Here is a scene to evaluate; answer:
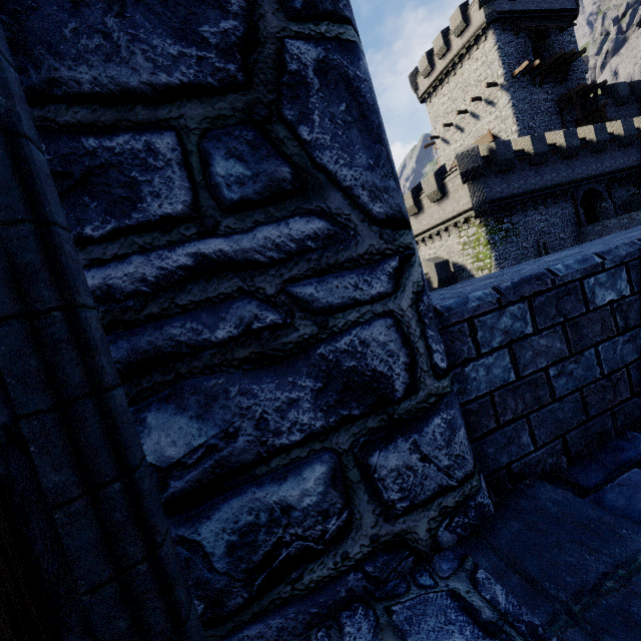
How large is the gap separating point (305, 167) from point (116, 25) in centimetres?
74

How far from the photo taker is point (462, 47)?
3008 cm

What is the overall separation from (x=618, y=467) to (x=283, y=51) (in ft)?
7.88

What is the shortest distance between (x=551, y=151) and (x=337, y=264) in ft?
93.5

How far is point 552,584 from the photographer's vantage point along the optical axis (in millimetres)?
1094

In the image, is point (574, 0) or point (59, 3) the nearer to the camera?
point (59, 3)

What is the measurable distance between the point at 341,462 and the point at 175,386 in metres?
0.67

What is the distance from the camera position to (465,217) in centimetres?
2217

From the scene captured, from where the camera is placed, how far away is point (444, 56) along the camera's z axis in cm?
3209

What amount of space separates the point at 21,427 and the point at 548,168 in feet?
94.7

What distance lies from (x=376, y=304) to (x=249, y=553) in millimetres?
1008

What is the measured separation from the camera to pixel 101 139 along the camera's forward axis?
1027 mm

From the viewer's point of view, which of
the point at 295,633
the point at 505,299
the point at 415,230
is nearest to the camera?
the point at 295,633

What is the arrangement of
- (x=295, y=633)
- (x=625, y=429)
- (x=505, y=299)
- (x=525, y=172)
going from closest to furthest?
(x=295, y=633) → (x=505, y=299) → (x=625, y=429) → (x=525, y=172)

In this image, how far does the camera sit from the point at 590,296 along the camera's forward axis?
1767 millimetres

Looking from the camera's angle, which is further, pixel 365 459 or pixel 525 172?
pixel 525 172

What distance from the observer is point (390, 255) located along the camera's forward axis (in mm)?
1305

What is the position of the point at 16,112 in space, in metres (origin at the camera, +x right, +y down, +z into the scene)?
(-0.62, -0.42, 0.65)

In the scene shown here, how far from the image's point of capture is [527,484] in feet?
5.17

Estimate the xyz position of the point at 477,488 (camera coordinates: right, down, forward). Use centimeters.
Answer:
(70, 74, 142)

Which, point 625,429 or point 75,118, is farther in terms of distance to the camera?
point 625,429

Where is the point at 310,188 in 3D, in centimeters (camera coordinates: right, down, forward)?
(-4, -50, 122)

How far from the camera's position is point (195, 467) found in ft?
3.55
